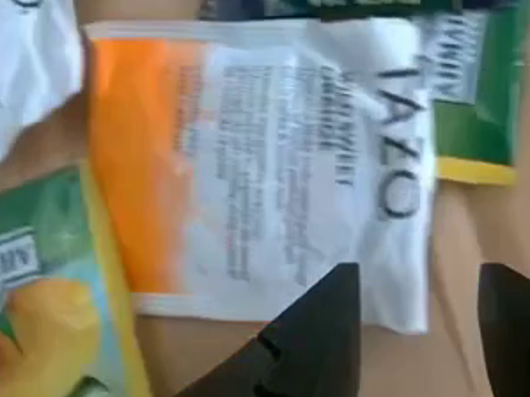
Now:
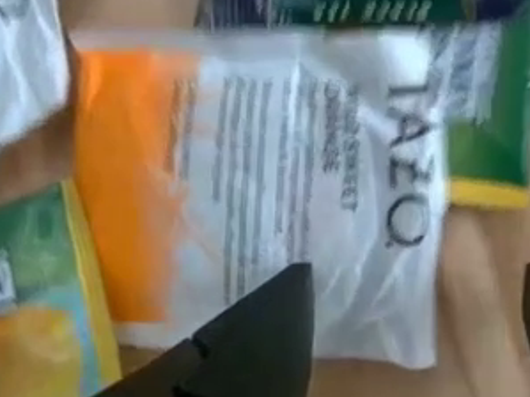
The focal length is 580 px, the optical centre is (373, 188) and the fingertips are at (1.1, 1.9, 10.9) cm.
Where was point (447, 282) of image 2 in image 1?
[436, 251]
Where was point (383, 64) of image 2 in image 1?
[374, 51]
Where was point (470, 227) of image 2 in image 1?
[458, 201]
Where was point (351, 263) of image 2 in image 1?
[347, 235]
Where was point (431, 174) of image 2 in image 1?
[420, 152]
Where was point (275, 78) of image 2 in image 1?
[274, 65]
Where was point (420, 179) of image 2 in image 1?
[411, 157]
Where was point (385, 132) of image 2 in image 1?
[377, 113]
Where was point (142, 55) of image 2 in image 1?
[150, 45]
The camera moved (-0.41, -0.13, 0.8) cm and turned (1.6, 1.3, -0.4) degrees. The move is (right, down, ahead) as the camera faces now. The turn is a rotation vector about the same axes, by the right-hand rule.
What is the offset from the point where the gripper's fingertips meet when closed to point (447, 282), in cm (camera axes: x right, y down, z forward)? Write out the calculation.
Match in image 1: (436, 251)
Lens distortion: small
With the camera's turn undone = (436, 251) rotated by (-1.6, -1.3, 0.4) degrees = (422, 268)
Disparity in x = 422 - 447 = -25 px
Pixels from centre = 422 - 373 = 49 px
Depth = (focal length * move right - pixels from centre * move ahead) / disparity = (580 * (-0.41) - 49 * 0.8) / (-25) = (-237.8 - 39.2) / (-25) = -277 / (-25) = 11.1 cm
Right of the camera = (x - centre x) * depth / focal length = (447 - 373) * 11.1 / 580 = 1.4 cm
Down from the camera = (y - centre y) * depth / focal length = (282 - 188) * 11.1 / 580 = 1.8 cm
Offset = (right, down, depth) - fingertips = (1.4, 1.8, 11.1) - (1.1, 1.9, 10.9) = (0.3, -0.1, 0.2) cm
Would the fingertips close on that exact spot? yes
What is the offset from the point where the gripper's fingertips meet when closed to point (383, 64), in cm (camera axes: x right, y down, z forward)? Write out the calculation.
Match in image 1: (374, 51)
Lens distortion: small
With the camera's turn undone = (374, 51) rotated by (-1.6, -1.3, 0.4) degrees = (362, 68)
Disparity in x = 362 - 383 = -21 px
Pixels from centre = 362 - 373 = -11 px
Depth = (focal length * move right - pixels from centre * move ahead) / disparity = (580 * (-0.41) - (-11) * 0.8) / (-21) = (-237.8 - (-8.8)) / (-21) = -229 / (-21) = 10.9 cm
Right of the camera = (x - centre x) * depth / focal length = (383 - 373) * 10.9 / 580 = 0.2 cm
Down from the camera = (y - centre y) * depth / focal length = (64 - 188) * 10.9 / 580 = -2.3 cm
Offset = (right, down, depth) - fingertips = (0.2, -2.3, 10.9) - (1.1, 1.9, 10.9) = (-0.9, -4.2, 0.0) cm
Would the fingertips close on that exact spot? no
